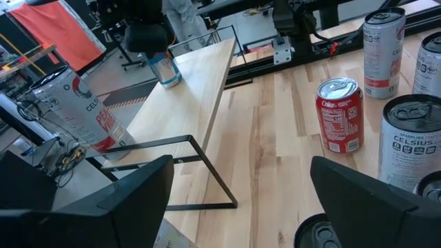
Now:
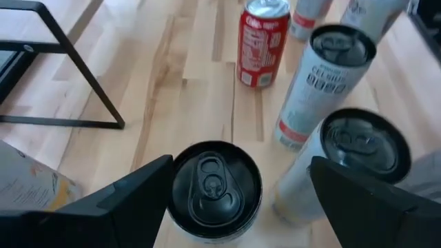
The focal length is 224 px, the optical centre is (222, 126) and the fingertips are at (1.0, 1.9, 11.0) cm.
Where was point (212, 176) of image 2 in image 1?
[329, 242]
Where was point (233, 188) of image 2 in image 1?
out of view
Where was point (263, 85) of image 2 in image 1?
[352, 150]
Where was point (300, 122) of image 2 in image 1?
[400, 182]
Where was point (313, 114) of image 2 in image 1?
[411, 174]
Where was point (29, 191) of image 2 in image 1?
out of view
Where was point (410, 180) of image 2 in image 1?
out of view
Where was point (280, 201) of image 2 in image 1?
out of view
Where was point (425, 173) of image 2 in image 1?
out of view
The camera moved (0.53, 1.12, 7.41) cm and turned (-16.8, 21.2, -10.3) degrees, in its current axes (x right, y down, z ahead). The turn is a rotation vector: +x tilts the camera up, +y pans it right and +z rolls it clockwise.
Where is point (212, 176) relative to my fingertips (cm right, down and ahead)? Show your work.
Match in image 1: (329, 242)
Lens distortion: small
With the camera's turn undone = (329, 242) rotated by (16.8, -21.2, 10.3) degrees = (221, 169)
Shift in x = 221 - 212 = 9 px, too small to triangulate
Depth by eye ~ 12.4 cm
Right of the camera = (x - centre x) * depth / focal length = (212 - 222) * 12.4 / 224 = -0.6 cm
Down from the camera = (y - centre y) * depth / focal length = (176 - 126) * 12.4 / 224 = 2.8 cm
Offset = (right, down, depth) - fingertips = (-0.6, 2.8, 12.4) - (1.0, 1.9, 11.0) = (-1.6, 0.9, 1.4) cm
Between the fingers? maybe
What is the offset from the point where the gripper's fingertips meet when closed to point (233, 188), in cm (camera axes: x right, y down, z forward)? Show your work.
Match in image 1: out of view, so can't triangulate
Depth by eye ~ 12.2 cm
Right of the camera = (x - centre x) * depth / focal length = (233 - 222) * 12.2 / 224 = 0.6 cm
Down from the camera = (y - centre y) * depth / focal length = (188 - 126) * 12.2 / 224 = 3.4 cm
Offset = (right, down, depth) - fingertips = (0.6, 3.4, 12.2) - (1.0, 1.9, 11.0) = (-0.4, 1.5, 1.2) cm
Between the fingers? no
